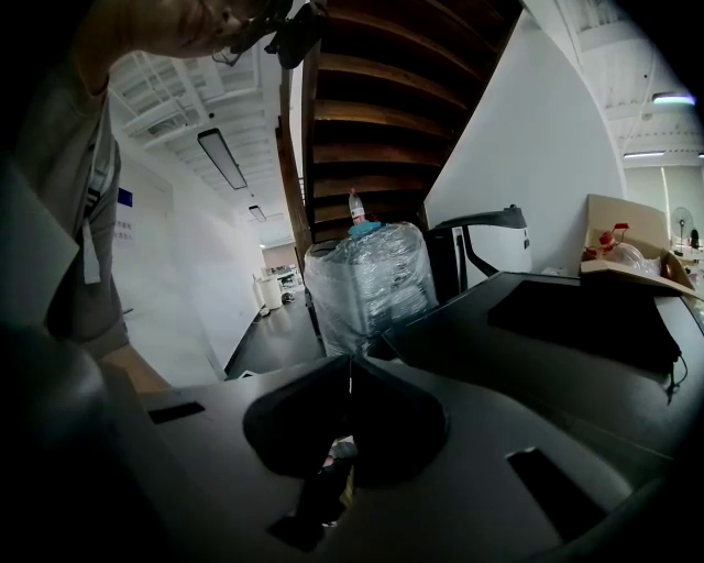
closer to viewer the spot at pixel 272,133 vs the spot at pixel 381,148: The spot at pixel 381,148.
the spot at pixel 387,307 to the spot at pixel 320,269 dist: 32 cm.
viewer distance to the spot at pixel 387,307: 63 cm.
